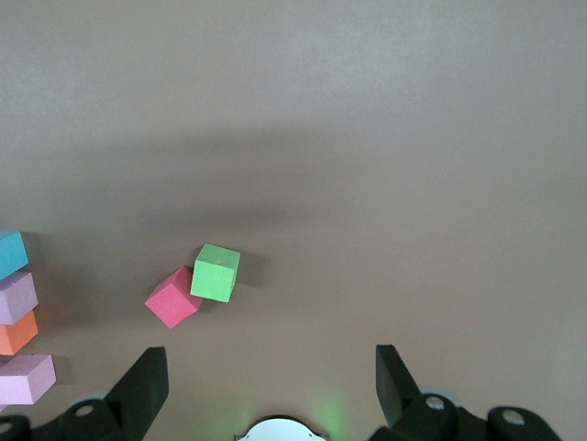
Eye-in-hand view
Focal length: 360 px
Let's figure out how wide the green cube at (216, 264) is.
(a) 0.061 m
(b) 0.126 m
(a)
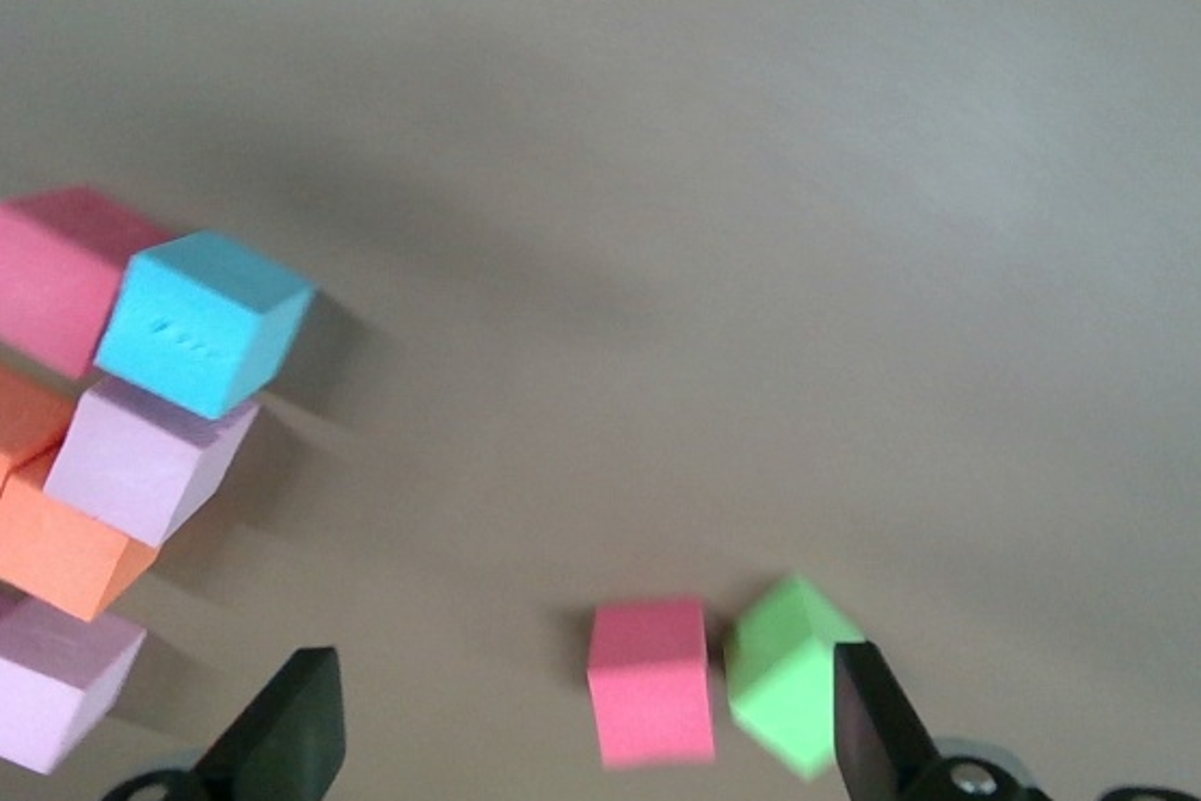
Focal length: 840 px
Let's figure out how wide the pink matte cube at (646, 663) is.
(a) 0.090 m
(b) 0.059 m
(b)
